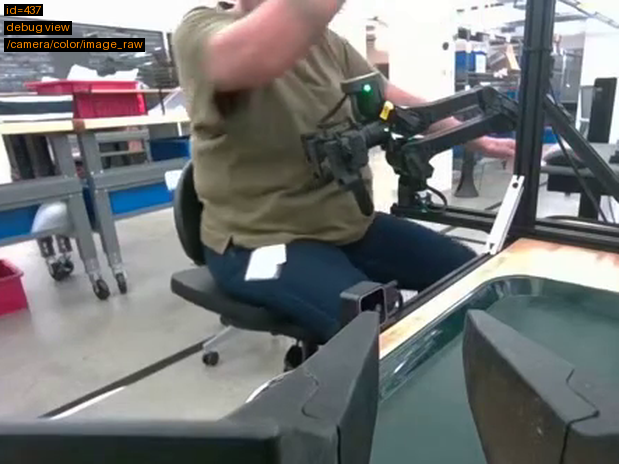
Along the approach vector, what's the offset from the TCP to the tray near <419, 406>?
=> 21.9 centimetres.
